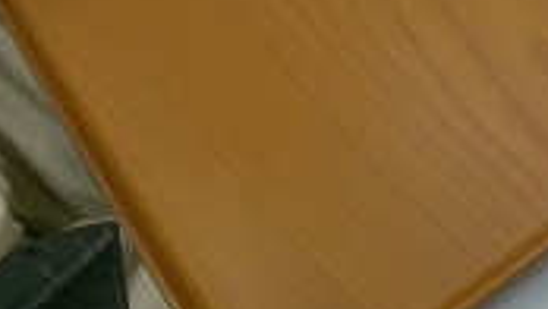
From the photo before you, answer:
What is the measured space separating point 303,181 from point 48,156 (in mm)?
138

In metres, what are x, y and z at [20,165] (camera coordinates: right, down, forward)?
(-0.104, 0.006, 0.312)

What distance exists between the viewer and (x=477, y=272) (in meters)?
0.186

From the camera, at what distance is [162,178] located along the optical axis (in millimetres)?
232

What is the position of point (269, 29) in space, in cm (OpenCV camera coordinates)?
(-0.1, -4.5, 25.7)

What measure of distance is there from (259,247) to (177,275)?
25mm

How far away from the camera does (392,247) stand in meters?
0.197

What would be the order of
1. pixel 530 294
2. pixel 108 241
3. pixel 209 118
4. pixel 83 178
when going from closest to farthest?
1. pixel 108 241
2. pixel 530 294
3. pixel 209 118
4. pixel 83 178

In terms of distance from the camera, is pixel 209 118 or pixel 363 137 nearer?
pixel 363 137

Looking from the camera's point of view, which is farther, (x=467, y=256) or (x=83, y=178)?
(x=83, y=178)

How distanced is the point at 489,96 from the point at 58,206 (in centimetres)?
19.2

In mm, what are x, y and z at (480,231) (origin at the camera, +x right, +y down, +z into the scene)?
(60, 22, 193)

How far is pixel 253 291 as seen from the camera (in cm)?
20.2

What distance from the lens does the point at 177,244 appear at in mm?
217

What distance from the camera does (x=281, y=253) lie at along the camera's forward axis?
8.10 inches

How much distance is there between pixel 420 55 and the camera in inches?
9.17

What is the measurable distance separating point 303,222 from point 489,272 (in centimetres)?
5.8

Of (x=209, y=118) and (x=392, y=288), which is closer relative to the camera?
(x=392, y=288)

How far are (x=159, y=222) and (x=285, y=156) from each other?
4.4 centimetres

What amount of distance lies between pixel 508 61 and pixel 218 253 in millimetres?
113

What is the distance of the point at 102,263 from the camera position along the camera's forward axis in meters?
0.086

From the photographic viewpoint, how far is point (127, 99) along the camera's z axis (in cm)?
25.5

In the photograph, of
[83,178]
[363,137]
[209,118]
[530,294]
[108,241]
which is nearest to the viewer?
[108,241]
